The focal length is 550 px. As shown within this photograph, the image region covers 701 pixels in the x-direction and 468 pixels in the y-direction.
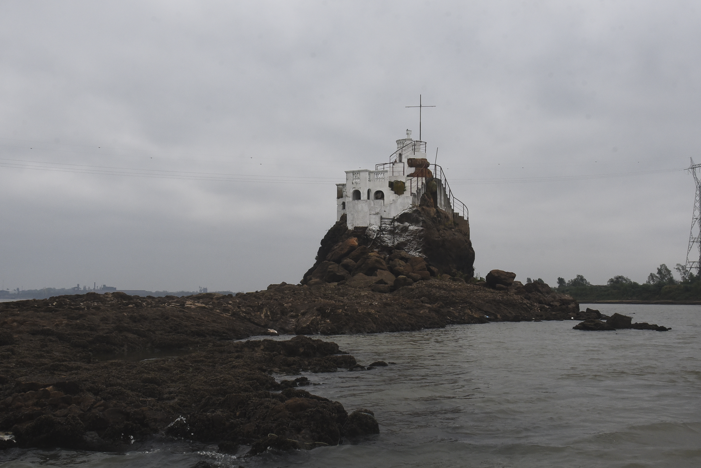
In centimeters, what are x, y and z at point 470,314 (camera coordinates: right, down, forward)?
(843, 573, 3794)

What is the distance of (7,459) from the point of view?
6783mm

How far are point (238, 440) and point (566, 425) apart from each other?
4.93m

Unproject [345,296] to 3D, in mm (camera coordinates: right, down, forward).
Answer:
(-246, 3950, 34404)

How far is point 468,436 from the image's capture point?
7.72 metres

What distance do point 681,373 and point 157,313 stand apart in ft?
63.7

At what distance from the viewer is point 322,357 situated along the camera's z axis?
16.2 metres

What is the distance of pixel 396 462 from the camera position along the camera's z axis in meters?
6.59

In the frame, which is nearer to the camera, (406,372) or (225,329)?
(406,372)

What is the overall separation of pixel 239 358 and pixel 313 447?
8.20 meters

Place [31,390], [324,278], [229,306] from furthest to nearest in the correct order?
[324,278]
[229,306]
[31,390]

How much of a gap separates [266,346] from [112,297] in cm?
1396

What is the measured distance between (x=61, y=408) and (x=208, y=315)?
18.1 m

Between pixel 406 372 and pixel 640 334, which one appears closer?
pixel 406 372

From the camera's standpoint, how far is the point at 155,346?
19.5 m

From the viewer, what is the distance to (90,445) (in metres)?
7.33

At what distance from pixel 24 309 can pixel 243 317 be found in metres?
9.62

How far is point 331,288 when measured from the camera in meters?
37.1

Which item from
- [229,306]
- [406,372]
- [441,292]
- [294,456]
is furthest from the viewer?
[441,292]

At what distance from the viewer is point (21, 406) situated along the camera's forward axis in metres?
8.23

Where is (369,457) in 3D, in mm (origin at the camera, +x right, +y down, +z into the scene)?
(248, 2839, 6842)

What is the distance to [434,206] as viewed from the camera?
59.8 metres

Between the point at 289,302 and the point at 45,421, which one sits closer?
the point at 45,421
